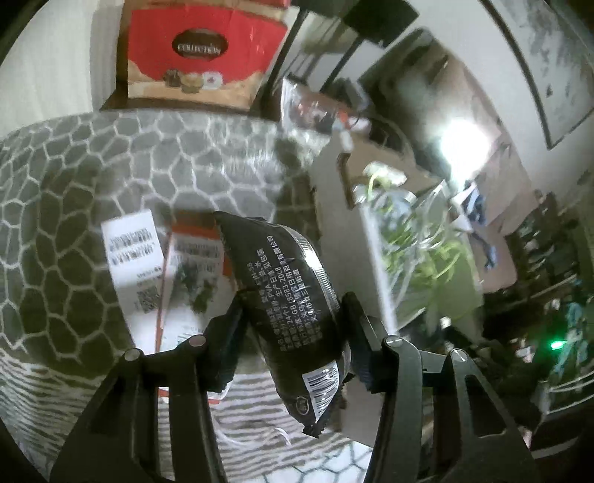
Operator: Out of pixel (131,323) and pixel (467,212), which is closer in? Tell me briefly.
Robot: That would be pixel (131,323).
Operator: Pixel (129,259) is how far from pixel (368,110), in metres? Tell me briefly.
Robot: 0.869 metres or so.
Operator: What's the length of the vector from pixel (131,323) to pixel (455,173), in metres? Tell me briefly.
Robot: Best guess: 0.607 metres.
Operator: For this image, determine the depth of pixel (455,173). I need it in metres. Tell me briefly.
Robot: It's 0.423 metres away.
Operator: What's the camera depth reading for pixel (129,259), in metres? Tell me briefly.
Robot: Roughly 0.129 metres from the viewpoint.
